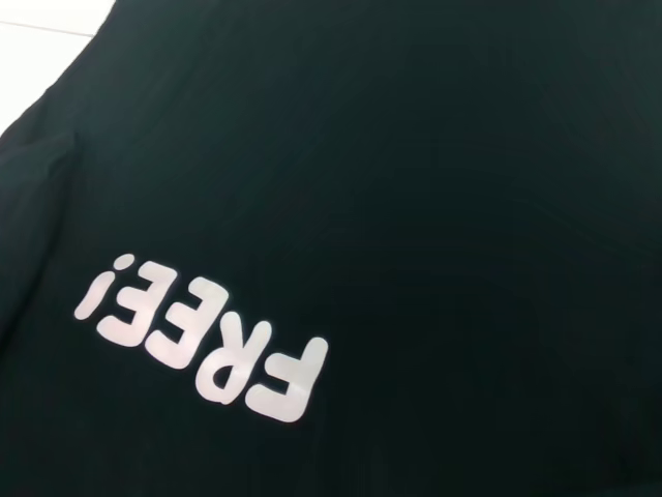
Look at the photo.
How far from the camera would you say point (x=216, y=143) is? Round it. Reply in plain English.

The distance between the lens and point (x=216, y=143) is 44 centimetres.

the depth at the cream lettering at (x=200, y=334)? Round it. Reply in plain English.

The scene depth at the cream lettering at (x=200, y=334) is 36 centimetres.

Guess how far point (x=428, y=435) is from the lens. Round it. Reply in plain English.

Relative to the camera, point (x=428, y=435) sits at a depth of 29 centimetres.

